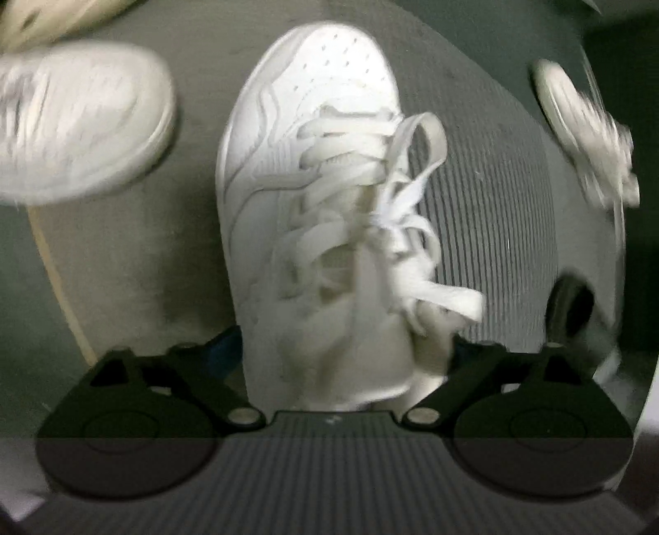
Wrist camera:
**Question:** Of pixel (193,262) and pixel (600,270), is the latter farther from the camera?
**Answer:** Yes.

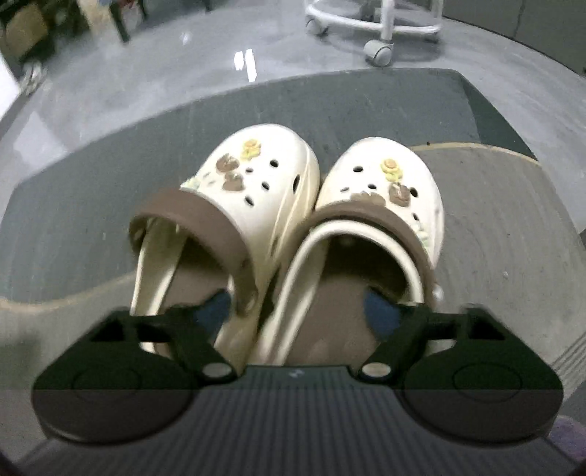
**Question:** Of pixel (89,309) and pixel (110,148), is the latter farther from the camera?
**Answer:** Yes.

